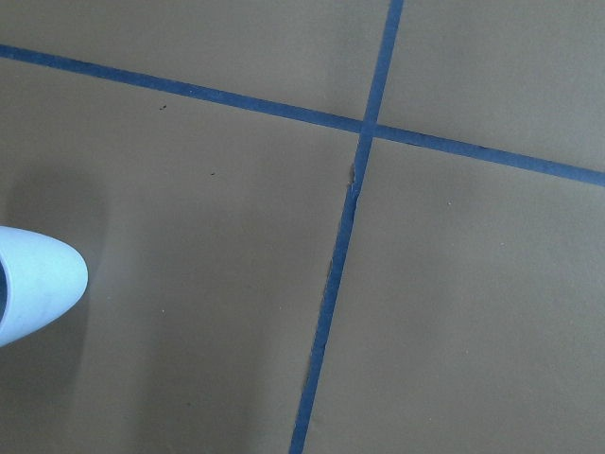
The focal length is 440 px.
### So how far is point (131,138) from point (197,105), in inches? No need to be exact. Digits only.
2

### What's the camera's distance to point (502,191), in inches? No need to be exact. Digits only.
13

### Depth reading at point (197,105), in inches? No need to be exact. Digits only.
13

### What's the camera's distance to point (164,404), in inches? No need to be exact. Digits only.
13

